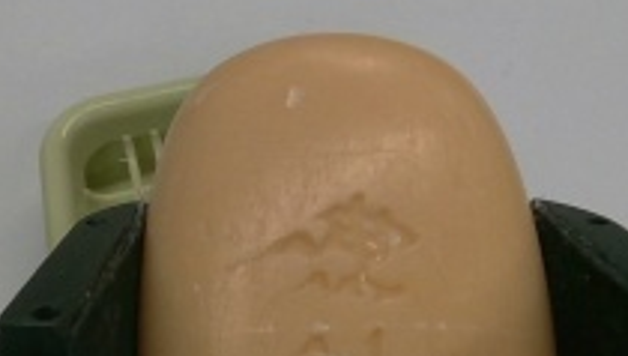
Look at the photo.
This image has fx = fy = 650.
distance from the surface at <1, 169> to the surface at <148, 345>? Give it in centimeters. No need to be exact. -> About 16cm.
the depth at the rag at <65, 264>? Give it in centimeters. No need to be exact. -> Not in the image.
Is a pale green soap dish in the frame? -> Yes.
